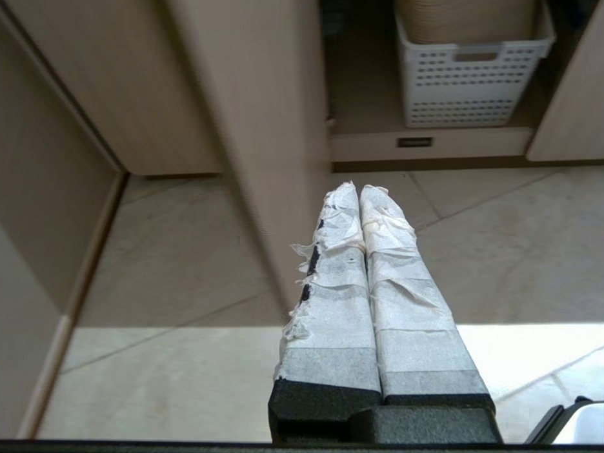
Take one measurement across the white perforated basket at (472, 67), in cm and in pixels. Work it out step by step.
Actual size ≈ 24.4 cm
Endpoints: (401, 77), (540, 58)
Size in the image = √((540 - 401)² + (77 - 58)²) = 140 px
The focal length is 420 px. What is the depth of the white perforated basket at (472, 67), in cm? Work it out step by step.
Distance from the camera = focal length × actual size / size in the image = 420 × 24.4 / 140 = 73.2 cm
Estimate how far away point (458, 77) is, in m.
0.781
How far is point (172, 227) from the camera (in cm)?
90.0
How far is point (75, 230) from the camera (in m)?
0.808
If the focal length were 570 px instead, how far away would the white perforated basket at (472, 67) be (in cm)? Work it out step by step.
Distance from the camera = focal length × actual size / size in the image = 570 × 24.4 / 140 = 99.3 cm
